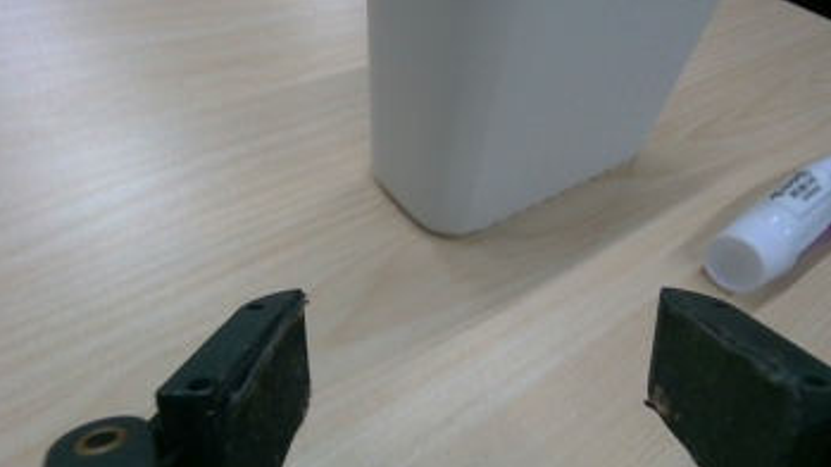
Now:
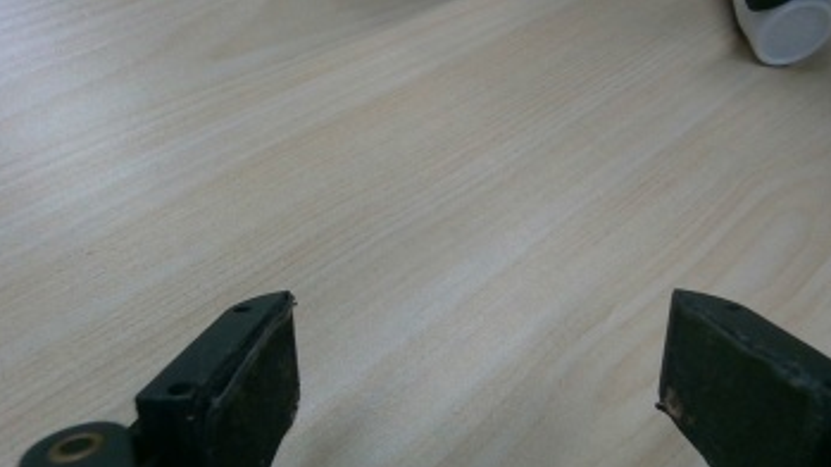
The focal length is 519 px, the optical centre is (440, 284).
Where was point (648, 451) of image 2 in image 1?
out of view
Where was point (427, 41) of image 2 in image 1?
[541, 325]
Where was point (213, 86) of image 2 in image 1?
[331, 383]
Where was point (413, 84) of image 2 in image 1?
[531, 387]
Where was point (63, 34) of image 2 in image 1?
[185, 304]
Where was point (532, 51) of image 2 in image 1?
[646, 342]
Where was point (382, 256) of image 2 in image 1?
out of view
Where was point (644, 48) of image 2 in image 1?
hidden
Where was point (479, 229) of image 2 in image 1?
out of view
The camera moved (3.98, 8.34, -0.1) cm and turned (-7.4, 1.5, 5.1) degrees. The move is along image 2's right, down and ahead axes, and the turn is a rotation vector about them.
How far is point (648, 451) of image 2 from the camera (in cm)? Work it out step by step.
In image 1: out of view, so can't triangulate
Depth by eye ≈ 12.4 cm
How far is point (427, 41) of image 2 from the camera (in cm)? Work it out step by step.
In image 1: (541, 325)
Lens distortion: small
Without the rotation = (541, 325) rotated by (7.4, -1.5, -5.1) degrees = (527, 249)
Shift in y = 249 - 41 = 208 px
Pixels from centre = 249 - 284 = -35 px
Depth = (focal length * move down - pixels from centre * move ahead) / shift = (519 * 8.34 - (-35) * (-0.1)) / 208 = (4328.46 - 3.5) / 208 = 4324.96 / 208 = 20.8 cm
